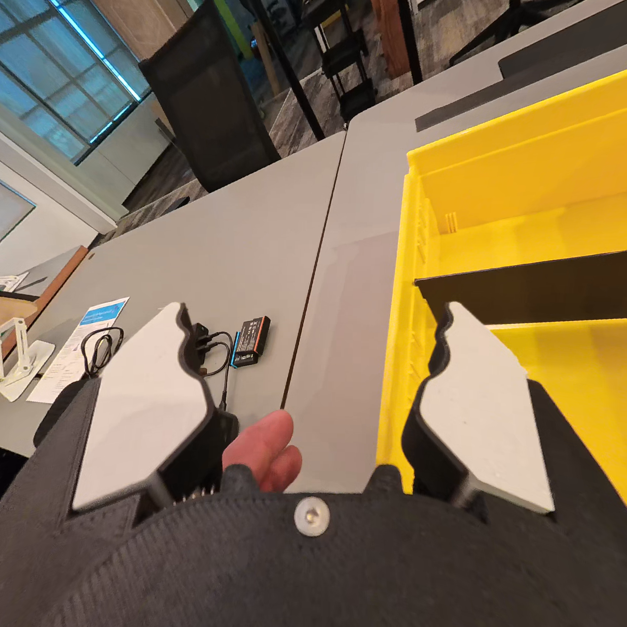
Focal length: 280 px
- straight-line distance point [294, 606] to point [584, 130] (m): 0.344
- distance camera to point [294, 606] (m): 0.039
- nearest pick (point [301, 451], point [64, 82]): point [301, 451]
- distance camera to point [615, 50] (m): 0.362
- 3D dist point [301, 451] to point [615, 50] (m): 0.614
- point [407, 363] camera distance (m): 0.187
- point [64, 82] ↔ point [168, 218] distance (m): 5.555
